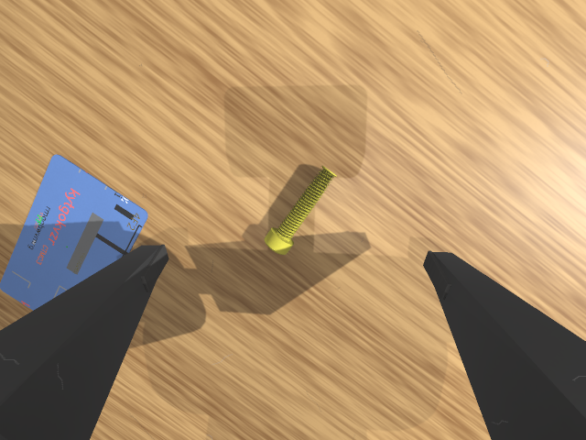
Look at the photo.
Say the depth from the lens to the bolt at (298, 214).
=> approximately 12.1 cm
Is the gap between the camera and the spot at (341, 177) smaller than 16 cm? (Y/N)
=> Y
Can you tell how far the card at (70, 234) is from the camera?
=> approximately 14.3 cm
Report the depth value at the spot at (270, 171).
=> approximately 12.8 cm
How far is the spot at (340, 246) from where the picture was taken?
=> approximately 13.1 cm
